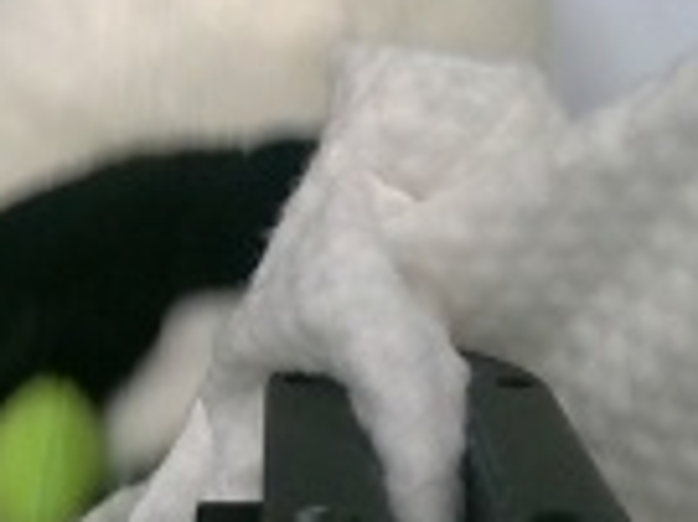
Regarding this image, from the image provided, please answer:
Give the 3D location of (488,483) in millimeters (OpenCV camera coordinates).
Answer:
(10, 17, 83)

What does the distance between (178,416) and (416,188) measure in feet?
0.172

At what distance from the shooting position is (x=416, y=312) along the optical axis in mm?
103

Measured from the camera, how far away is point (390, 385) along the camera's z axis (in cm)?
9.4

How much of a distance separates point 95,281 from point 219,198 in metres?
0.020

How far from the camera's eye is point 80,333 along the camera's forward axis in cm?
14.8

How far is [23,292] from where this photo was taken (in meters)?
0.146

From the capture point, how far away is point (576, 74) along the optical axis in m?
0.315

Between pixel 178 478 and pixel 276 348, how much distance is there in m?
0.022

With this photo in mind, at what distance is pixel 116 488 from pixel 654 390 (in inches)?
2.83

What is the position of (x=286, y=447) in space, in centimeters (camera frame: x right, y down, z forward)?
(-0.5, 1.5, 8.8)

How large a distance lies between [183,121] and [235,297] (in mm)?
28

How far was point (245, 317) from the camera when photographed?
4.46 inches

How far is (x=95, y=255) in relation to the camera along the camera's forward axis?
5.84 inches

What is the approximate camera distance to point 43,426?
0.145 metres

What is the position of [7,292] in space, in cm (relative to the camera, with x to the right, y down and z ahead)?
(-4.5, 0.4, 14.6)

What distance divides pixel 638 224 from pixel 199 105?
7.5cm

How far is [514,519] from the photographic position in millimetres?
77
